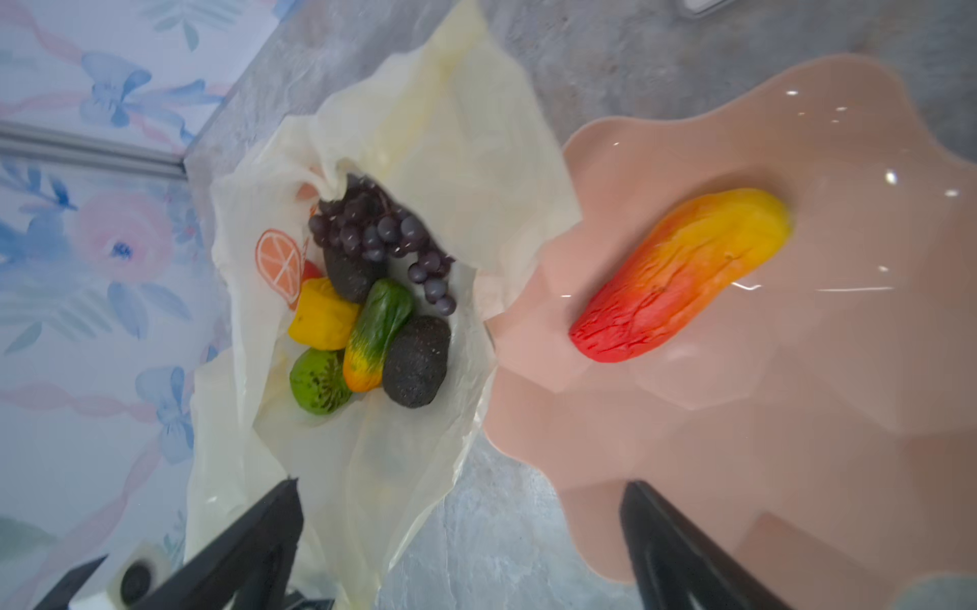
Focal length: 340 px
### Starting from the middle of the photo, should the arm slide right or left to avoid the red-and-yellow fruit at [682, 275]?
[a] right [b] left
[b] left

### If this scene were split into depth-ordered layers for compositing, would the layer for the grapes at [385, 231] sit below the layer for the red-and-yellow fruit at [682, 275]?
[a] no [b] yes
[b] yes

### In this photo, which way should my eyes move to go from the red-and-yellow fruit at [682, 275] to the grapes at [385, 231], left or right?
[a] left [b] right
[a] left

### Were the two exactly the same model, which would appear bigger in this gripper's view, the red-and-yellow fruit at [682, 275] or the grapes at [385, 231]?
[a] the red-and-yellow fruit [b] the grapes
[a] the red-and-yellow fruit

